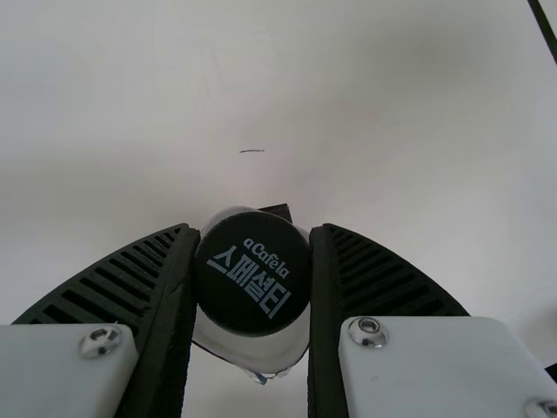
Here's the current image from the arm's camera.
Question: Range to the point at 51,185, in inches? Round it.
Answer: Around 11 inches.

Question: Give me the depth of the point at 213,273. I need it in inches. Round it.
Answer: 4 inches, roughly.

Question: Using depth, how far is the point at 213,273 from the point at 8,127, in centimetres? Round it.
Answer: It comes to 29 centimetres.

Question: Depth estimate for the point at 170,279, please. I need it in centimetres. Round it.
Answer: The camera is 9 centimetres from the point at 170,279.

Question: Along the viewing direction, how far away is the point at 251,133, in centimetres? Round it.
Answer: It's about 33 centimetres away.

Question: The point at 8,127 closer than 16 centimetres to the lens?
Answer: No.

